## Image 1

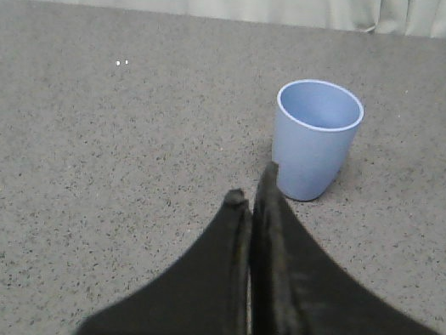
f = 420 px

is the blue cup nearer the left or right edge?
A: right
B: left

A

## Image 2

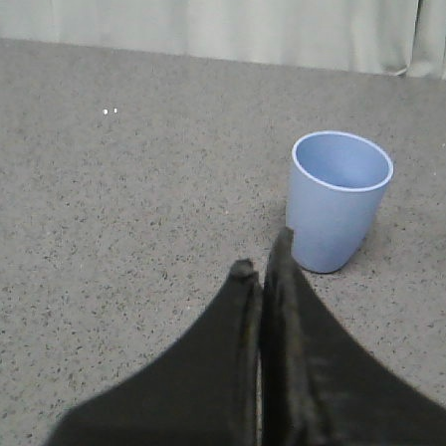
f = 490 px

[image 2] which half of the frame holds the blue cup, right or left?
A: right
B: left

A

